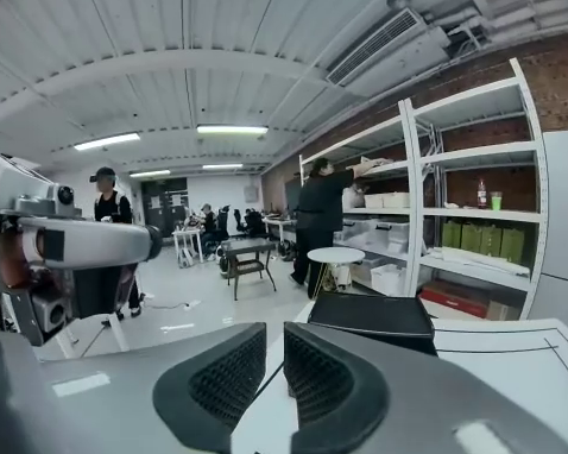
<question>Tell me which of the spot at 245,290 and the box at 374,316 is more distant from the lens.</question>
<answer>spot at 245,290</answer>
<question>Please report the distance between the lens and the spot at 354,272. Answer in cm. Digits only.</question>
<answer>213</answer>
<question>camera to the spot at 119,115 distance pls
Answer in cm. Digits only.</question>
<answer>203</answer>
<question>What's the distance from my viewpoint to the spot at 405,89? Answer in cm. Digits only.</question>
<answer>176</answer>
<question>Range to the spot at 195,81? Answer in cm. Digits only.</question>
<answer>190</answer>
